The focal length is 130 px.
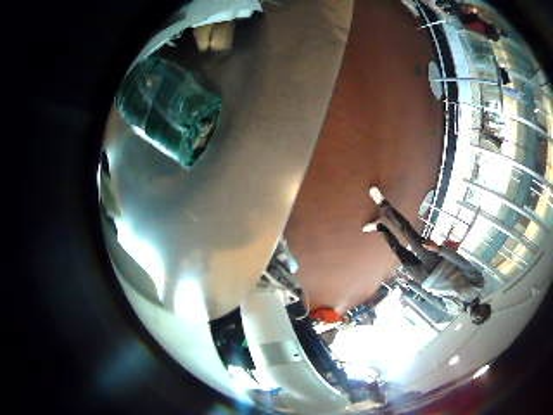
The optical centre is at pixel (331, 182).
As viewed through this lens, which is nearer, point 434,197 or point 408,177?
point 408,177

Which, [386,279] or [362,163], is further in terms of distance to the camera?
[386,279]

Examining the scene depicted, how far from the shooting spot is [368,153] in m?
1.14

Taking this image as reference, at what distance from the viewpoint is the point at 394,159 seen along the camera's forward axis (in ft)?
4.45

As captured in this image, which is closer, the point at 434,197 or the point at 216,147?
the point at 216,147

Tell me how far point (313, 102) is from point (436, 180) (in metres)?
3.18

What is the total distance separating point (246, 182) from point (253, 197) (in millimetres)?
11

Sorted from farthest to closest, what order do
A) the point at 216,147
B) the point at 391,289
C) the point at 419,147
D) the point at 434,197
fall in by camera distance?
the point at 391,289 → the point at 434,197 → the point at 419,147 → the point at 216,147

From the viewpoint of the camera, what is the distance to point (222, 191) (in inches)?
2.39

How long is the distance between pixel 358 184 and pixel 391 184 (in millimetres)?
534

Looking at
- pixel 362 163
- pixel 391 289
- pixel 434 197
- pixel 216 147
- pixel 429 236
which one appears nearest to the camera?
pixel 216 147

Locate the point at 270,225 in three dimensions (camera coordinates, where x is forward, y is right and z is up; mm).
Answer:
(83, -43, -30)

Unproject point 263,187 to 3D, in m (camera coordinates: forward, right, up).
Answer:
(0.073, -0.041, -0.003)

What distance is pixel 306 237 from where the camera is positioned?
114.0 centimetres

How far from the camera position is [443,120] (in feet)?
5.68

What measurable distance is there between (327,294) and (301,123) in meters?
2.58

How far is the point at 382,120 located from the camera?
1.09m

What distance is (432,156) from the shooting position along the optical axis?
186.6cm

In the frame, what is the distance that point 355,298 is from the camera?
256.5 cm

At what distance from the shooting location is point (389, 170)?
137.3 centimetres

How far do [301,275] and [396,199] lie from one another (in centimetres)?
156.1

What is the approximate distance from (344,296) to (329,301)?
0.41 metres

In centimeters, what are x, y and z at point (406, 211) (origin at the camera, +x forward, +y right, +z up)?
(199.7, 128.0, -49.6)
